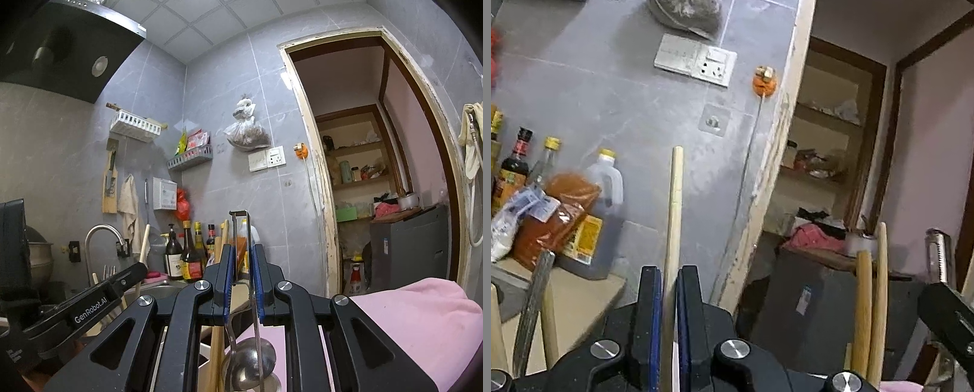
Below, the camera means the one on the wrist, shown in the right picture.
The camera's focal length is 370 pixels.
1. The surface at (652, 87) farther than the surface at (664, 324) by?
26 in
2. The surface at (878, 176) farther than the surface at (550, 388) by?
78 in
3. The surface at (894, 89) farther than the surface at (634, 122) by?
50 in
4. Where along the depth axis is the surface at (965, 89), counting from the camera?
52 in
5. Kindly provide the distance between the surface at (965, 89) and the surface at (652, 87).
54 in
